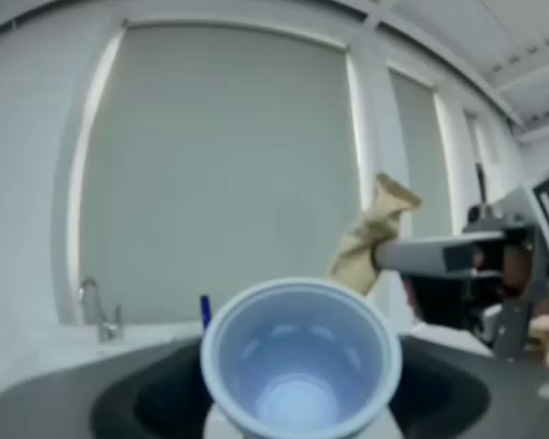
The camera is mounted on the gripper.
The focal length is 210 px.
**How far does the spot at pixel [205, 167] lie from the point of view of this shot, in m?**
0.92 metres.

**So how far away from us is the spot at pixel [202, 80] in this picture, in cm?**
95 centimetres.

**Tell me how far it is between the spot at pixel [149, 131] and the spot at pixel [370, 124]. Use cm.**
113 centimetres.

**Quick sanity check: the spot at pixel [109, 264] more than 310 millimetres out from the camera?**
Yes.

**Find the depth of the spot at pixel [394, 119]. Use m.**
1.03 metres.

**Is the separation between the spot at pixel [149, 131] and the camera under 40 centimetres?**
No.

